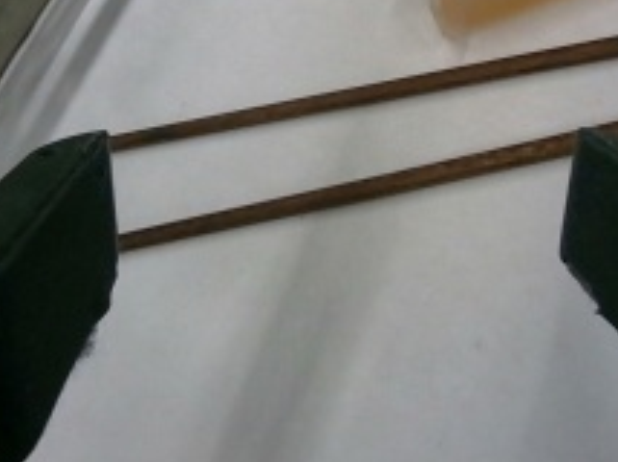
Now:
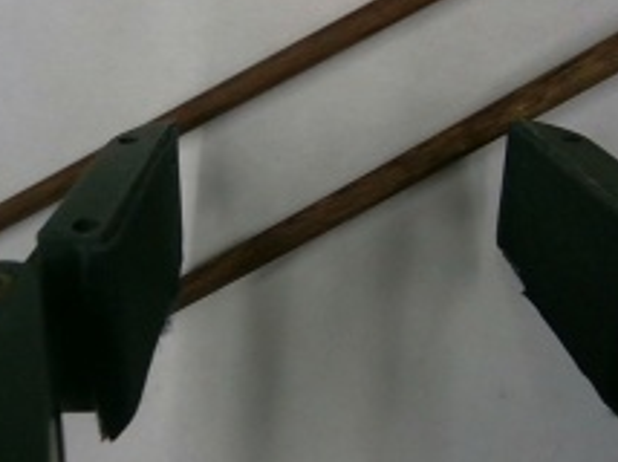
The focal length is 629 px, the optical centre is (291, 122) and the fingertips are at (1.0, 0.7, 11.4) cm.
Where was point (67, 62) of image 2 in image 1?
[255, 55]
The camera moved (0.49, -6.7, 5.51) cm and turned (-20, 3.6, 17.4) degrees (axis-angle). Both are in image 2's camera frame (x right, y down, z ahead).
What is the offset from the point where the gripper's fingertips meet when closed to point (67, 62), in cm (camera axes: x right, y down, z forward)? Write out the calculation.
Same point in image 1: (255, 55)
Lens distortion: small
Corrected for the turn = (255, 55) rotated by (20, -3.6, -17.4) degrees = (153, -161)
Shift in y = -161 - 62 = -223 px
Pixels from centre = -161 - 122 = -283 px
Depth = (focal length * move down - pixels from centre * move ahead) / shift = (629 * (-6.7) - (-283) * 5.51) / (-223) = (-4214.3 - (-1559.33)) / (-223) = -2654.97 / (-223) = 11.9 cm
Right of the camera = (x - centre x) * depth / focal length = (67 - 291) * 11.9 / 629 = -4.2 cm
Down from the camera = (y - centre y) * depth / focal length = (62 - 122) * 11.9 / 629 = -1.1 cm
Offset = (right, down, depth) - fingertips = (-4.2, -1.1, 11.9) - (1.0, 0.7, 11.4) = (-5.2, -1.8, 0.5) cm
Would closing now pinch that exact spot? no
